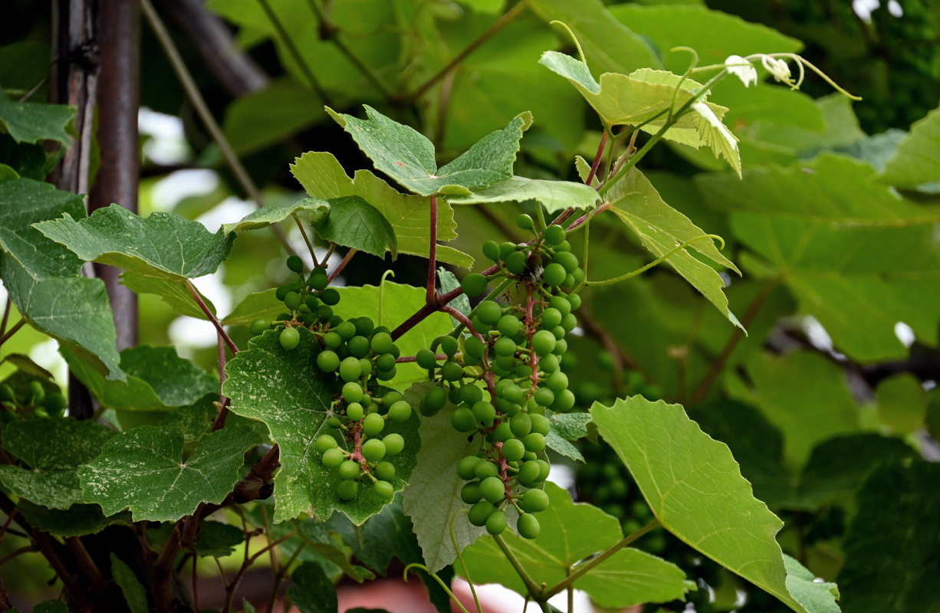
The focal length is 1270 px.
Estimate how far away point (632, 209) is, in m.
0.571
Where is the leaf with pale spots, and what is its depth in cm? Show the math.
Pixel: (302, 424)
Edge pixels: (249, 342), (367, 517)
Size in pixels = √((367 - 249)² + (517 - 342)²) = 211 px
Real size ≈ 8.8 cm
Distance from the camera = focal length × real size / size in pixels = 1270 × 8.8 / 211 = 53.0 cm
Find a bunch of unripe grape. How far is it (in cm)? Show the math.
Pixel: (508, 375)
Edge pixels: (489, 530), (531, 217)
Size in pixels = √((531 - 489)² + (530 - 217)²) = 316 px
Real size ≈ 13.5 cm
Distance from the camera = focal length × real size / size in pixels = 1270 × 13.5 / 316 = 54.3 cm
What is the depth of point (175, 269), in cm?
56.6
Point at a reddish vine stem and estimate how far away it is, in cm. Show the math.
Pixel: (211, 316)
Edge pixels: (185, 280), (236, 352)
Size in pixels = √((236 - 185)² + (352 - 280)²) = 88 px
Real size ≈ 4.0 cm
Distance from the camera = focal length × real size / size in pixels = 1270 × 4.0 / 88 = 57.7 cm
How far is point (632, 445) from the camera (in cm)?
60.5
